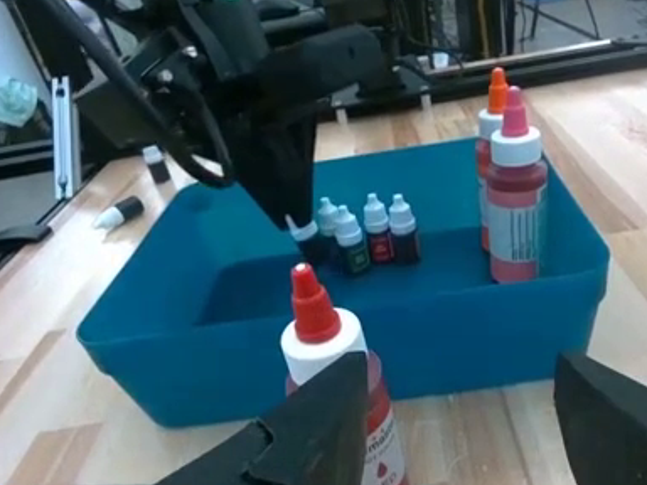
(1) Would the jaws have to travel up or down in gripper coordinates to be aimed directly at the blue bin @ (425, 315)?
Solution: down
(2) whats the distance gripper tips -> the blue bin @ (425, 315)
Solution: 13.4 centimetres
